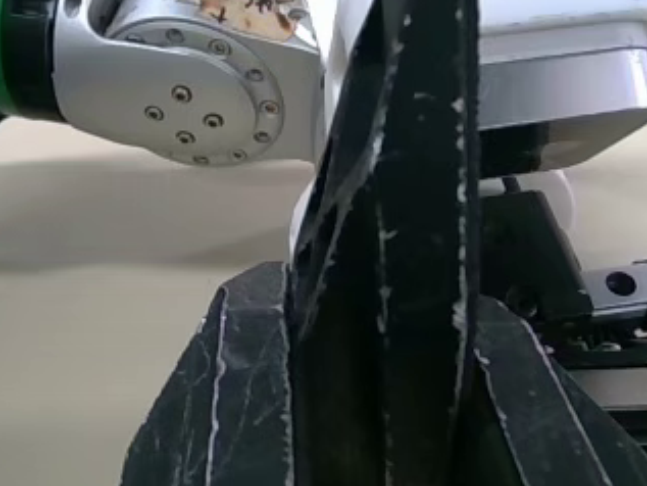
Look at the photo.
- What's the distance from my viewpoint to point (219, 152) in m?
- 0.223 meters
- what depth is point (496, 391) at
(in m)
- 0.069 meters
- Estimate how far from the lens point (384, 13) is. (in m)
- 0.069 meters
